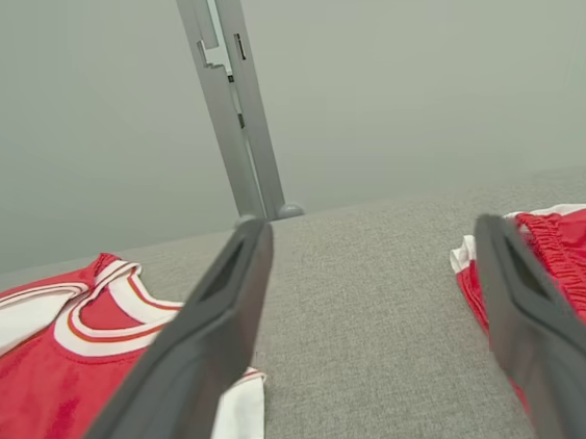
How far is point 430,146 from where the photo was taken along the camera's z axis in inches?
30.20

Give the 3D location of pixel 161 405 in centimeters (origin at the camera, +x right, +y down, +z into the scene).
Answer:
(-1.7, 2.4, 7.0)

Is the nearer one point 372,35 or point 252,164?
point 372,35

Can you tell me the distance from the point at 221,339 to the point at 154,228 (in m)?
0.751

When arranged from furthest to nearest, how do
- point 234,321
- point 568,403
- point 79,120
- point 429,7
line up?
point 79,120 → point 429,7 → point 234,321 → point 568,403

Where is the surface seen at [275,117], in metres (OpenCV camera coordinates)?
(-0.026, -0.149, 0.746)

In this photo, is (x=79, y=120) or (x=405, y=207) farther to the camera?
(x=79, y=120)

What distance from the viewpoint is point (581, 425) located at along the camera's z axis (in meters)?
0.062

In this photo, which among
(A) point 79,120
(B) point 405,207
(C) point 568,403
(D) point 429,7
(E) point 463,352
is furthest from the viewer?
(A) point 79,120

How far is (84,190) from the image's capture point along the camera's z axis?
77.9 cm

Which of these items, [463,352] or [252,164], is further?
[252,164]

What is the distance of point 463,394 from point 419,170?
0.564 meters

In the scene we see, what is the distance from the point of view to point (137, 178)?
30.40 inches

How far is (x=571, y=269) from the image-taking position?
0.275 m

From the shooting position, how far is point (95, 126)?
28.99 inches

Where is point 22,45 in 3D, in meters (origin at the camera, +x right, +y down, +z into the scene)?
(-0.350, -0.226, 0.687)

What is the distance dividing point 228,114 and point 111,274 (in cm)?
36.4

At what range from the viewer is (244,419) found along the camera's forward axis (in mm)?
269

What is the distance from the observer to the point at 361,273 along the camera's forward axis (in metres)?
0.372

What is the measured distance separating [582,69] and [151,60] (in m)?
0.624

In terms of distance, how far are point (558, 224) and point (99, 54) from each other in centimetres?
61.4

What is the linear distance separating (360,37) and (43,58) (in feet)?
1.384

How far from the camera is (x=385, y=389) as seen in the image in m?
0.271
